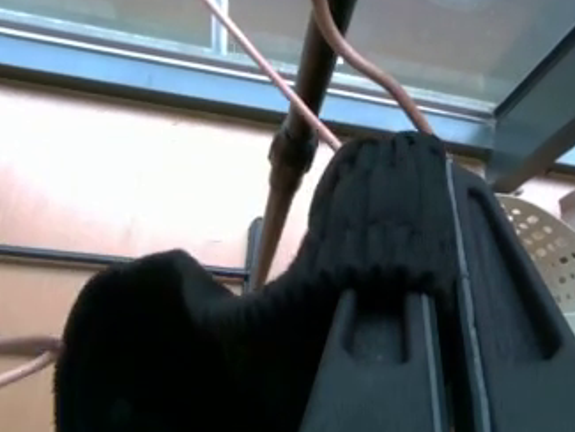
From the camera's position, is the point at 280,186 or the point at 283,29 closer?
the point at 280,186

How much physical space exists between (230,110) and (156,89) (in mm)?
155

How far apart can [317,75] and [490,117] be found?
1.11m

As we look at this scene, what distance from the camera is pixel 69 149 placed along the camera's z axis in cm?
122.3

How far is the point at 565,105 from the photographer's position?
0.98m

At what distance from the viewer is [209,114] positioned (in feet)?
4.22

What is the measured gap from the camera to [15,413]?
107.4 centimetres

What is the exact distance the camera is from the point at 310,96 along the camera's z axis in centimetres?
32.9

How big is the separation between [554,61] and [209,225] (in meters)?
0.76

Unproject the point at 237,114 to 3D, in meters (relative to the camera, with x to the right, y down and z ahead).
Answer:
(-0.102, -0.223, 1.278)

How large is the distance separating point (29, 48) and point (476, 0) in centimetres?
88.7

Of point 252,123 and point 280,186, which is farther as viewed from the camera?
point 252,123

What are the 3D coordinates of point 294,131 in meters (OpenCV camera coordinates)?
(0.006, -0.054, 0.373)

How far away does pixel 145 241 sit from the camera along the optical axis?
1183mm

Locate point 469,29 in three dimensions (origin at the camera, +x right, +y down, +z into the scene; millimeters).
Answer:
(353, -363, 1058)

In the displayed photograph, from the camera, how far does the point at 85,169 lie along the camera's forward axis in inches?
47.85

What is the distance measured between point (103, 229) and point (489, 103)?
34.88 inches

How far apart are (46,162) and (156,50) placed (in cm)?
31.5

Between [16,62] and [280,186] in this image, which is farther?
[16,62]

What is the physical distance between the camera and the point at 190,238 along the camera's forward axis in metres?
1.20

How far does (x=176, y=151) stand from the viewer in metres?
1.25
